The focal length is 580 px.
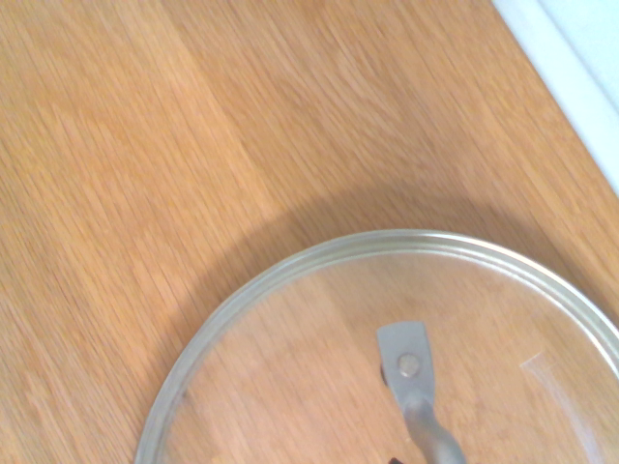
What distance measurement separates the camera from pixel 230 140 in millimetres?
195

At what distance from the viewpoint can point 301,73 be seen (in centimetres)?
19.9

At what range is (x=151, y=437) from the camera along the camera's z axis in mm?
178

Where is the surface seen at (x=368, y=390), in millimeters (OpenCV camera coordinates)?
(18, 52, 186)

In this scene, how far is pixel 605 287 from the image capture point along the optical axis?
0.196m

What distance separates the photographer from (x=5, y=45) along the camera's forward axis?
0.195 m

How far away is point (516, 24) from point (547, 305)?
99mm

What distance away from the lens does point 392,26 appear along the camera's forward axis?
20.4 centimetres

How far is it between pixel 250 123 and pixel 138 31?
0.049 m

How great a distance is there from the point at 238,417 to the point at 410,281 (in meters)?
0.069

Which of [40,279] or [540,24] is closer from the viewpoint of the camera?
[40,279]

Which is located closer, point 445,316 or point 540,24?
point 445,316

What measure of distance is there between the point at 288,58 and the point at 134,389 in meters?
0.118

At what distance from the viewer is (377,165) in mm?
197

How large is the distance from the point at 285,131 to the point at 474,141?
0.210ft

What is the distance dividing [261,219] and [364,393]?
0.064 m

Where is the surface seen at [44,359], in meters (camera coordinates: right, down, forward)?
(-0.082, 0.041, 0.182)

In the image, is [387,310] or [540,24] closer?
[387,310]

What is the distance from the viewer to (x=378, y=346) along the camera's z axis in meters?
0.187

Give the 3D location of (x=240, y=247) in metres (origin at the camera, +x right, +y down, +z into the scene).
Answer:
(-0.023, 0.007, 0.190)

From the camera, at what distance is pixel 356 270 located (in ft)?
0.621
